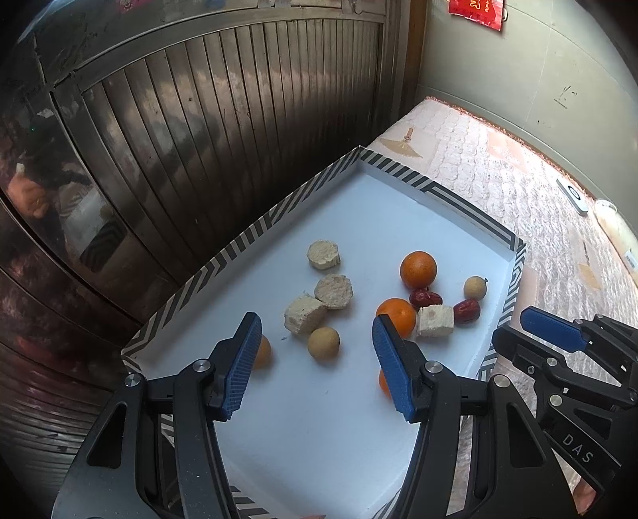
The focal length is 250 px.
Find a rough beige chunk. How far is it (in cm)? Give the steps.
Position in the image: (322, 254)
Opposite edges: (308, 259), (337, 249)
Size in the image = √((337 - 308)² + (259 - 249)²) = 31 px
Actual size ≈ 2.7 cm
Distance from the camera = focal length · actual size / size in the image = 250 · 2.7 / 31 = 21.8 cm
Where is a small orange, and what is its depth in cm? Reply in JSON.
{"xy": [402, 314], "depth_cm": 16.9}
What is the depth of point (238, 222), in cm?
35.6
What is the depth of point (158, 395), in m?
0.062
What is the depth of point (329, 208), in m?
0.262
